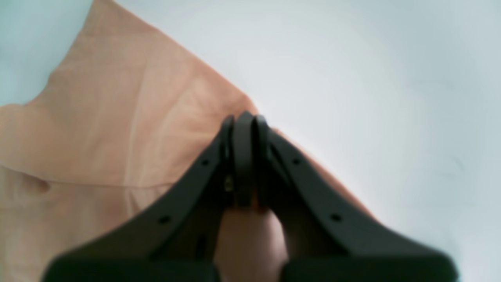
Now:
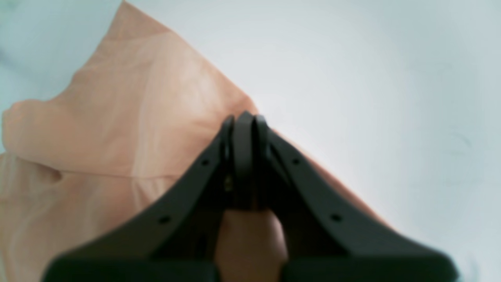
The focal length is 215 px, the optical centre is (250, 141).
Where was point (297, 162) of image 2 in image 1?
on the gripper
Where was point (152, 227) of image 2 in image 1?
on the gripper
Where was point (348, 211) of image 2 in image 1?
on the gripper
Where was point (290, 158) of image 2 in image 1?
on the gripper
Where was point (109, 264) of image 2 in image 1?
on the gripper
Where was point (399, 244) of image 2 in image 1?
on the gripper
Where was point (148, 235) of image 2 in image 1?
on the gripper
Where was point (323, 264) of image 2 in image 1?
on the gripper
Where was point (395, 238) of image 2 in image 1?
on the gripper
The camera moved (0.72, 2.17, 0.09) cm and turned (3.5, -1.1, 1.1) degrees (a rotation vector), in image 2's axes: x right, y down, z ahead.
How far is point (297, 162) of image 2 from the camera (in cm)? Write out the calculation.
Match in image 1: it moves with the camera, so can't triangulate
Depth by eye: about 8.3 cm
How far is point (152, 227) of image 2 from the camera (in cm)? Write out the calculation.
Match in image 1: it moves with the camera, so can't triangulate
Depth by eye: about 5.5 cm
